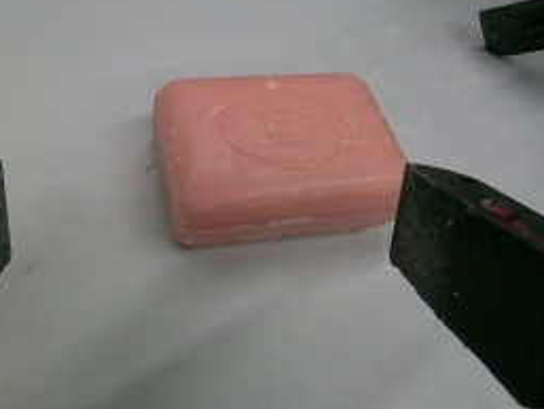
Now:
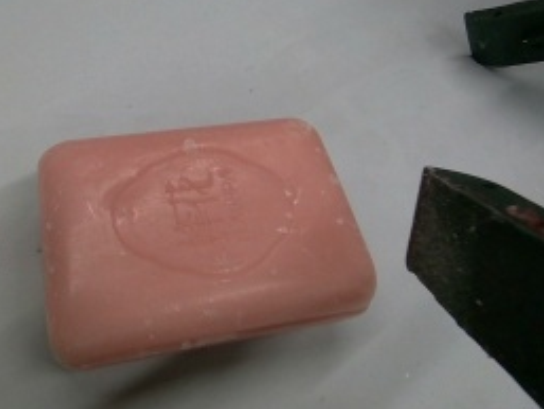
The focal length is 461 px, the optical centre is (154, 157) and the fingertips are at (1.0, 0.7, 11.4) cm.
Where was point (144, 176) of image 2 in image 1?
[241, 103]
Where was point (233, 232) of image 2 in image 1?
[309, 141]
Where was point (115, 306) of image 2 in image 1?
[227, 184]
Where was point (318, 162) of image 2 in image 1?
[368, 101]
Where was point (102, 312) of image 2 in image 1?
[218, 187]
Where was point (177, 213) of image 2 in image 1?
[267, 127]
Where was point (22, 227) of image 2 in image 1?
[135, 150]
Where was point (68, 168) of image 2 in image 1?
[185, 95]
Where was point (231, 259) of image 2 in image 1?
[308, 159]
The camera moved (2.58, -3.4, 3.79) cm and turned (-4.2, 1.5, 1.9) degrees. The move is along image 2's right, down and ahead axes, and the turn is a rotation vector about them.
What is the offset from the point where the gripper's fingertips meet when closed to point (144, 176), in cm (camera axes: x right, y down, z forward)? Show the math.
In image 1: (241, 103)
Lens distortion: small
With the camera's turn undone = (241, 103) rotated by (4.2, -1.5, -1.9) degrees = (227, 66)
Parallax in y = 66 - 176 = -110 px
Pixels from centre = 66 - 157 = -91 px
Depth = (focal length * move down - pixels from centre * move ahead) / parallax = (461 * (-3.4) - (-91) * 3.79) / (-110) = (-1567.4 - (-344.89)) / (-110) = -1222.51 / (-110) = 11.1 cm
Right of the camera = (x - centre x) * depth / focal length = (144 - 154) * 11.1 / 461 = -0.2 cm
Down from the camera = (y - centre y) * depth / focal length = (176 - 157) * 11.1 / 461 = 0.5 cm
Offset = (right, down, depth) - fingertips = (-0.2, 0.5, 11.1) - (1.0, 0.7, 11.4) = (-1.2, -0.2, -0.3) cm
Is that point where the fingertips would close? yes
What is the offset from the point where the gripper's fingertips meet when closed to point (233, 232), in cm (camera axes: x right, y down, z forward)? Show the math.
In image 1: (309, 141)
Lens distortion: small
With the camera's turn undone = (309, 141) rotated by (4.2, -1.5, -1.9) degrees = (295, 102)
Parallax in y = 102 - 232 = -130 px
Pixels from centre = 102 - 157 = -55 px
Depth = (focal length * move down - pixels from centre * move ahead) / parallax = (461 * (-3.4) - (-55) * 3.79) / (-130) = (-1567.4 - (-208.45)) / (-130) = -1358.95 / (-130) = 10.5 cm
Right of the camera = (x - centre x) * depth / focal length = (233 - 154) * 10.5 / 461 = 1.8 cm
Down from the camera = (y - centre y) * depth / focal length = (232 - 157) * 10.5 / 461 = 1.7 cm
Offset = (right, down, depth) - fingertips = (1.8, 1.7, 10.5) - (1.0, 0.7, 11.4) = (0.8, 1.0, -0.9) cm
Is that point where the fingertips would close? yes
